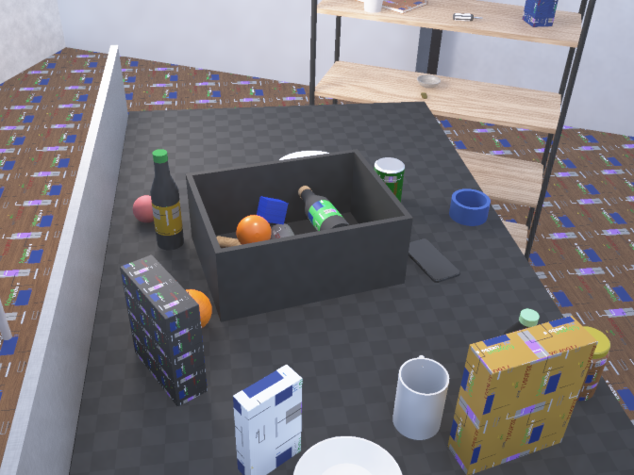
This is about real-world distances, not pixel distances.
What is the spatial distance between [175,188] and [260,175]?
19.2cm

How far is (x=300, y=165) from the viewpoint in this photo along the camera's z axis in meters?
1.556

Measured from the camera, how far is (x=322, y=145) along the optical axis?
77.34 inches

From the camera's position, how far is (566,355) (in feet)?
3.246

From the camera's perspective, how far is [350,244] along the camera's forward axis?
1353mm

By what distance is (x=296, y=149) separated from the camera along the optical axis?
194.2 centimetres

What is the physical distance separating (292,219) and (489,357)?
763 mm

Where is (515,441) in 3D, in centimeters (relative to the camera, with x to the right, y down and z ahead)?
(31.4, 32.3, 107.6)

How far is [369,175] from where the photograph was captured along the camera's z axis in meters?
1.521

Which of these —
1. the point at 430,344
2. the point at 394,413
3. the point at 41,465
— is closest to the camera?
the point at 41,465

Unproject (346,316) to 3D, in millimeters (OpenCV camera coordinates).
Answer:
(60, 159, 1379)

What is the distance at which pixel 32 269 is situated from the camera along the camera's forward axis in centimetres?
251.9

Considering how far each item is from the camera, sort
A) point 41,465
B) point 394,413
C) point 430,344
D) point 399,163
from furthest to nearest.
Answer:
point 399,163 → point 430,344 → point 394,413 → point 41,465

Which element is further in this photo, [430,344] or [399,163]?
[399,163]

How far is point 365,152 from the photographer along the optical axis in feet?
6.364

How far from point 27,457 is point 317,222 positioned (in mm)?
727

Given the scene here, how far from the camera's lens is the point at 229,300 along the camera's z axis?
133.1 centimetres

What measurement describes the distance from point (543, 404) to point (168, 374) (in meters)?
0.609

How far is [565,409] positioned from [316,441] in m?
0.403

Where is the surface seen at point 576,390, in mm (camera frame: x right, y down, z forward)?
(405, 239, 1058)

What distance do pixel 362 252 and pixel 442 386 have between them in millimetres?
346
